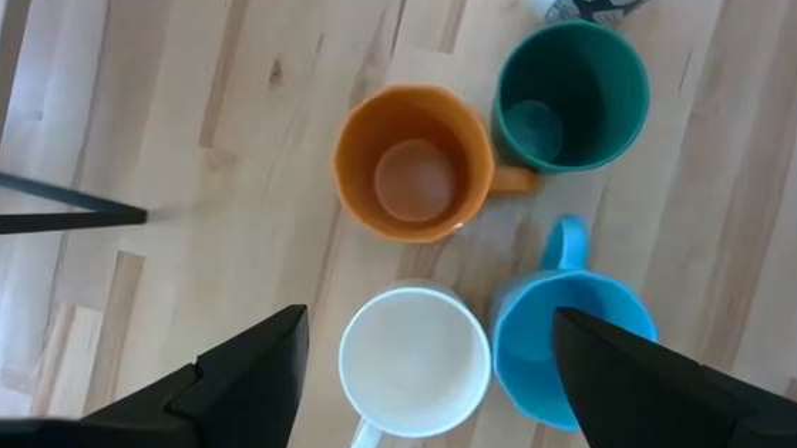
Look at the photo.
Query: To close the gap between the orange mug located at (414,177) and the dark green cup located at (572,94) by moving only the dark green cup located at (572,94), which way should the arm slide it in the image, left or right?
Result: left
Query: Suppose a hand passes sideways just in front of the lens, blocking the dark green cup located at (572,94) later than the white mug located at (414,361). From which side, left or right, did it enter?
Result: left
